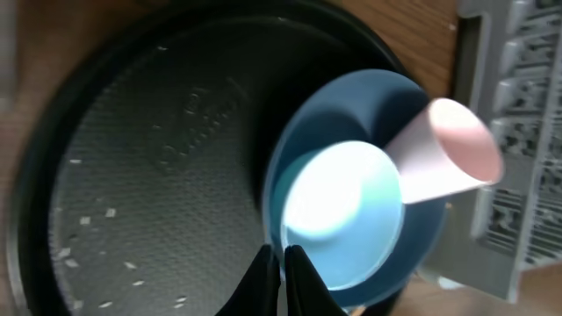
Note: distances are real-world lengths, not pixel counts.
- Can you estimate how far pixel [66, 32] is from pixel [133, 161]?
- about 9 cm
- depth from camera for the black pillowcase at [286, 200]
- no black pillowcase visible
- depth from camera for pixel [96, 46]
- about 18 cm
